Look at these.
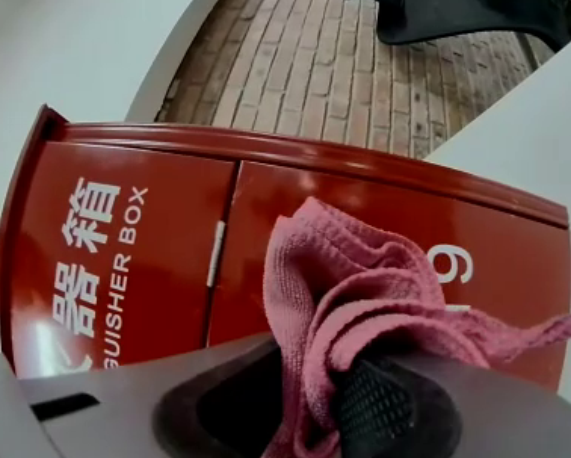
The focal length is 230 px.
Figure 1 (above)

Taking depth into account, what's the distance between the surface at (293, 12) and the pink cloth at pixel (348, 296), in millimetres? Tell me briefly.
Around 901 mm, point to point.
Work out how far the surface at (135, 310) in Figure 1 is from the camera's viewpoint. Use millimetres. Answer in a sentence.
The camera is 122 mm from the surface at (135, 310) in Figure 1.
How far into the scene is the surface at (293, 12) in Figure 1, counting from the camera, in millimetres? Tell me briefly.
Depth: 585 mm.
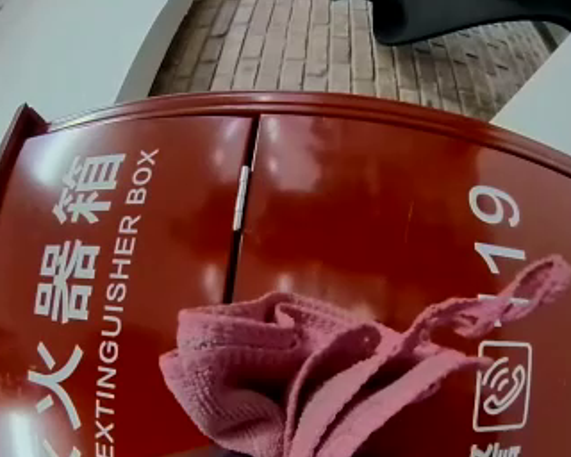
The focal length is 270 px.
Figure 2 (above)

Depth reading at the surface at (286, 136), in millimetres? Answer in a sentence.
I'd estimate 153 mm.
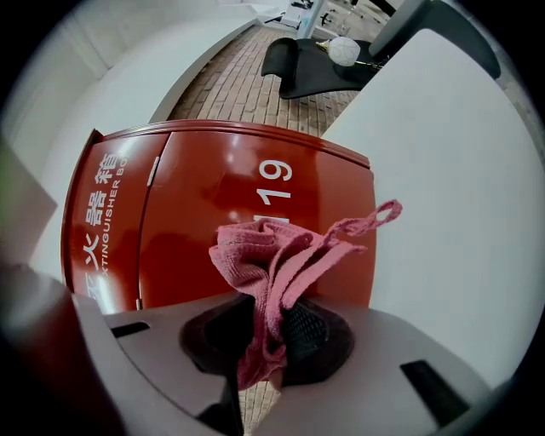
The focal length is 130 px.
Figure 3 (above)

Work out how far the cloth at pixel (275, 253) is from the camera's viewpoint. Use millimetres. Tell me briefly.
Roughly 99 mm from the viewpoint.
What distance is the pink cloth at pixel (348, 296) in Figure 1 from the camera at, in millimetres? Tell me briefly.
91 mm.
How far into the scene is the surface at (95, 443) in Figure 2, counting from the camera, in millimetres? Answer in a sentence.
The depth is 91 mm.
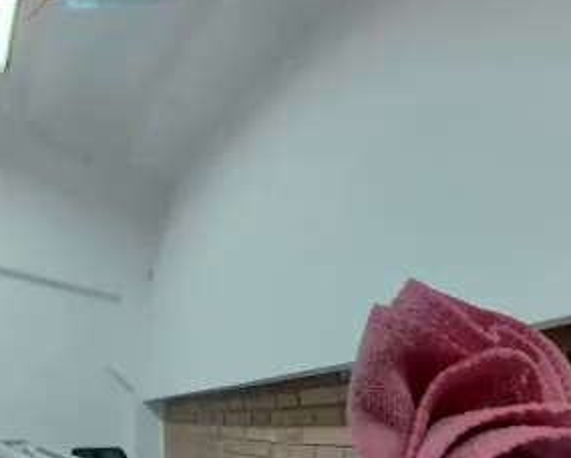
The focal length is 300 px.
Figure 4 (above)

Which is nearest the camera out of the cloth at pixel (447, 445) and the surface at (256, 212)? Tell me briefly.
Looks like the cloth at pixel (447, 445).
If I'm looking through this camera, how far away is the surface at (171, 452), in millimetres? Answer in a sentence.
The depth is 1655 mm.
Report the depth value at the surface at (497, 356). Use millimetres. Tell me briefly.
About 68 mm from the camera.
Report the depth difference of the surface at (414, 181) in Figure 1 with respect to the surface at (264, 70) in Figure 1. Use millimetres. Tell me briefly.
Around -433 mm, I think.
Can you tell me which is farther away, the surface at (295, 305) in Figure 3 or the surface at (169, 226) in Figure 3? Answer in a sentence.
That would be the surface at (169, 226) in Figure 3.
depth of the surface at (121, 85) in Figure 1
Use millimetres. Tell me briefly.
Around 424 mm.
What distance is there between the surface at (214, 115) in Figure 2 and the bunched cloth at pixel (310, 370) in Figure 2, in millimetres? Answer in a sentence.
They're about 150 mm apart.
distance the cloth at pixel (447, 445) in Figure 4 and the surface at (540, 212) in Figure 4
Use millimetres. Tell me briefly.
Around 456 mm.
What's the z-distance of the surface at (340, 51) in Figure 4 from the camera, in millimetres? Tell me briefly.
Estimated at 1174 mm.
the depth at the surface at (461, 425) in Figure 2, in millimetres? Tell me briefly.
Estimated at 90 mm.
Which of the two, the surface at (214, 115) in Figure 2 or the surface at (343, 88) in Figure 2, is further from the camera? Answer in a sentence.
The surface at (343, 88) in Figure 2 is further.
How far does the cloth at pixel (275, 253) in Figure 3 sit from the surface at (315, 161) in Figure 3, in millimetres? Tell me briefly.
120 mm
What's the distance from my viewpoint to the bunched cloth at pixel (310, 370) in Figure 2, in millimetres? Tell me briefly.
Approximately 86 mm.
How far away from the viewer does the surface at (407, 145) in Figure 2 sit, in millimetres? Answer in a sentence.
The camera is 149 mm from the surface at (407, 145) in Figure 2.
